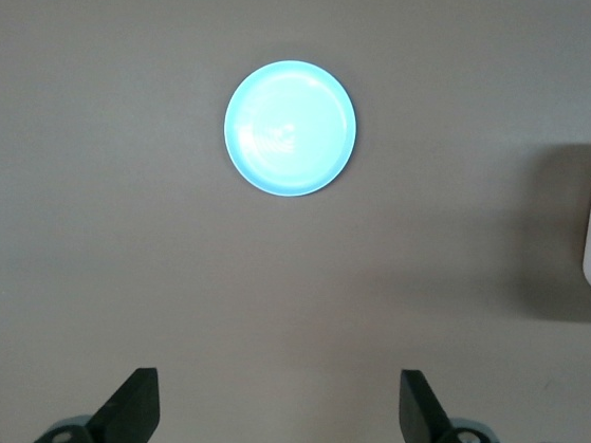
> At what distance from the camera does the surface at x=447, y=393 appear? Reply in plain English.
I'd estimate 24.5 inches.
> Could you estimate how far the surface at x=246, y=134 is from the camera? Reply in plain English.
Its depth is about 23.5 inches.
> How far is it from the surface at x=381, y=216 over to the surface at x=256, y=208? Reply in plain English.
I get 7.3 inches.
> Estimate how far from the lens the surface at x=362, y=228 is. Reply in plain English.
The surface at x=362, y=228 sits about 23.8 inches away.
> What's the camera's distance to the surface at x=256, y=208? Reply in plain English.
That's 24.3 inches.
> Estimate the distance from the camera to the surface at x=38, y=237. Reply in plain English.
Around 25.9 inches.
